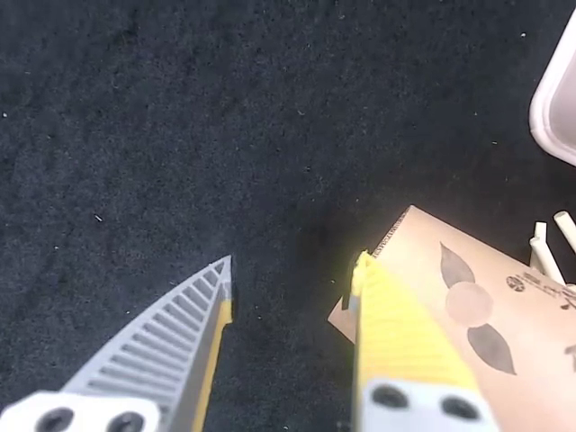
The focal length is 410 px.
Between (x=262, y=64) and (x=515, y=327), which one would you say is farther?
(x=262, y=64)

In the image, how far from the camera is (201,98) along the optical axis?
0.163 metres

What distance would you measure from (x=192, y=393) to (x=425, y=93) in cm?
14.3

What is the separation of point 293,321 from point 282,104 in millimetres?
92

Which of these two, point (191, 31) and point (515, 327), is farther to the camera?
point (191, 31)

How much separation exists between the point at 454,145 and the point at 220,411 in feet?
0.500

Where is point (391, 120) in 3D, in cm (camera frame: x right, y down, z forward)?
(4.7, -3.7, 16.9)

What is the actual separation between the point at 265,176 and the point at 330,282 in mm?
53

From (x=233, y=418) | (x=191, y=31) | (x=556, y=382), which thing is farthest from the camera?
(x=233, y=418)

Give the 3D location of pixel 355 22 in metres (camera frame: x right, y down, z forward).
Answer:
(0.031, -0.075, 0.164)

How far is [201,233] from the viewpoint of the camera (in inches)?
6.69

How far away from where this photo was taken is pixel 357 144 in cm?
17.0

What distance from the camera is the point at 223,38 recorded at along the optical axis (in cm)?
16.1

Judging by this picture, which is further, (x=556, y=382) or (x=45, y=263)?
(x=45, y=263)

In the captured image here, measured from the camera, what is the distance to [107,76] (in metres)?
0.160

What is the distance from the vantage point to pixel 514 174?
0.572ft

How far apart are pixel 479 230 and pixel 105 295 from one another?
161 millimetres

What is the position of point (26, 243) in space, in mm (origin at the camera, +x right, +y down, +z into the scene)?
(-102, 13, 168)

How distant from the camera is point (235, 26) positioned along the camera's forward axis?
0.529 feet

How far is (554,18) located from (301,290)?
15.4cm

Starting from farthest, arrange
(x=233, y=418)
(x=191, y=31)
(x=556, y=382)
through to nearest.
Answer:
(x=233, y=418)
(x=191, y=31)
(x=556, y=382)

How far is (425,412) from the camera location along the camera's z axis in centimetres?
8.0

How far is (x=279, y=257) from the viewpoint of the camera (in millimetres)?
173
